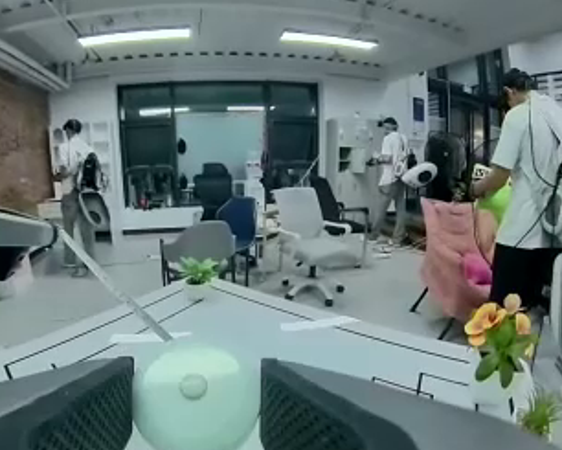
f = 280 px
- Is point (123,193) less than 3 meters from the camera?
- no
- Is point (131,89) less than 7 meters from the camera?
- yes
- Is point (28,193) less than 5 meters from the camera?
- yes
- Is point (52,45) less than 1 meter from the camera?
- no
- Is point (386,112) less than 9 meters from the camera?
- yes
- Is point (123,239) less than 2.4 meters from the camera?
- no
